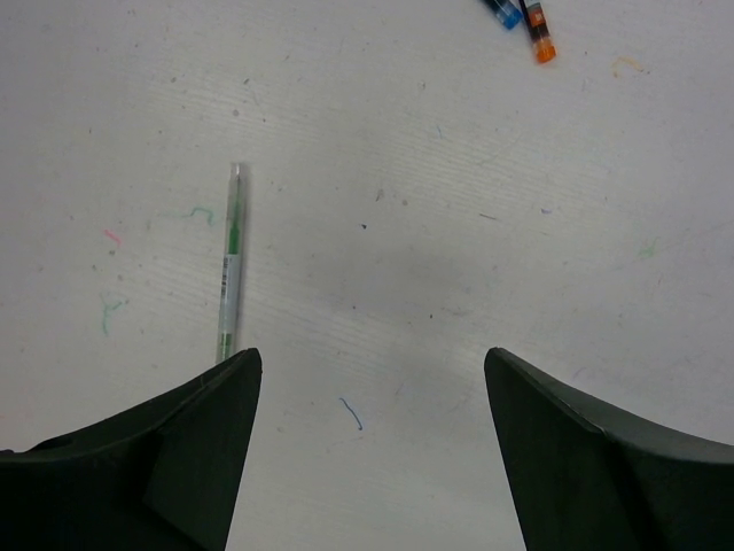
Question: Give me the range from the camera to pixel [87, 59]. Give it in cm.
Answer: 26.3 centimeters.

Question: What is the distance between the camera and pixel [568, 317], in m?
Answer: 0.262 meters.

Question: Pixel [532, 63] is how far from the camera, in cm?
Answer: 24.5 centimeters.

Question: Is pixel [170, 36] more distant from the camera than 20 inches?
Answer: Nope.

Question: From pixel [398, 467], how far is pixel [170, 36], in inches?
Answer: 11.5 inches.

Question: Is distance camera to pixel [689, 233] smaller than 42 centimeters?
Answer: Yep.

